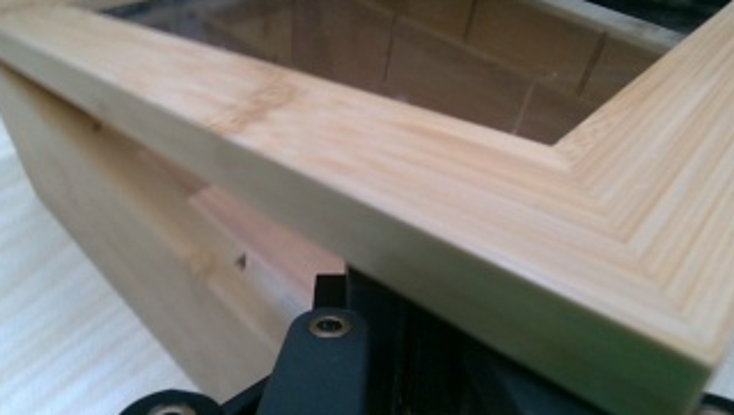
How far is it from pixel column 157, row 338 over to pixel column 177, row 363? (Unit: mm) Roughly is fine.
12 mm
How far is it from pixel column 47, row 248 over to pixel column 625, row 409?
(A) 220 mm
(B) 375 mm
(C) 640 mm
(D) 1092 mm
(A)
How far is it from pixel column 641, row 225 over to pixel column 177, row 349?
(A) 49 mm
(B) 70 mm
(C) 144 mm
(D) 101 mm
(C)
